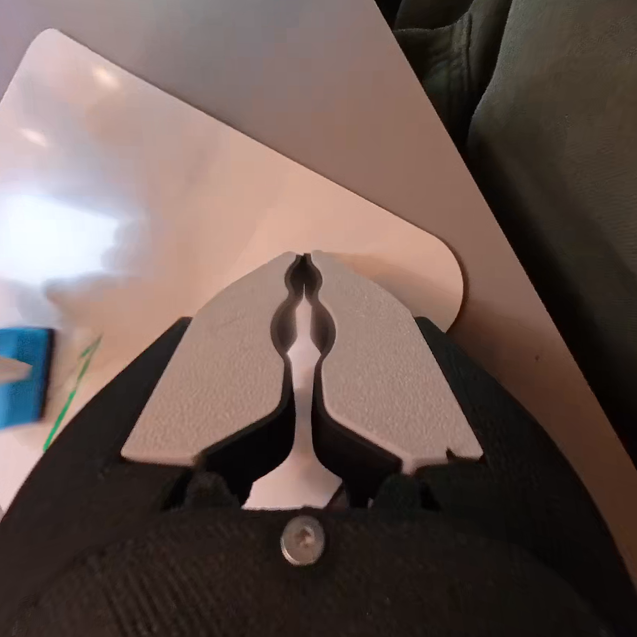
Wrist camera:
Quick one: depth of point column 382, row 23 (millimeters)? Use a full sentence.
Answer: Looking through the camera, point column 382, row 23 is about 143 millimetres away.
What's the extra depth of point column 94, row 116 beyond point column 333, row 351 (millimeters)? Use a full sentence.
Answer: Point column 94, row 116 sits deeper in the scene than point column 333, row 351, by 116 millimetres.
i need the depth for point column 45, row 186
(in millimeters) Use a full sentence.
Answer: The distance from the camera to point column 45, row 186 is 214 millimetres.
How far would I have to move to get from point column 382, row 23 to point column 87, row 11 in a straight line (millimeters)? Use a full sentence.
Answer: Measured point to point, point column 382, row 23 and point column 87, row 11 are 198 millimetres apart.
Looking at this photo, is point column 265, row 428 farther from the camera than point column 87, row 11?
Answer: no
How far away does point column 160, row 324 sit from the point where this was shot (millimeters)? Use a full sentence.
Answer: The camera sees point column 160, row 324 at a depth of 174 millimetres.
Can you estimate how far point column 265, row 428 is from point column 94, row 116 (millimeters)? Use a full sentence.
Answer: The segment joining point column 94, row 116 and point column 265, row 428 has a length of 226 millimetres.
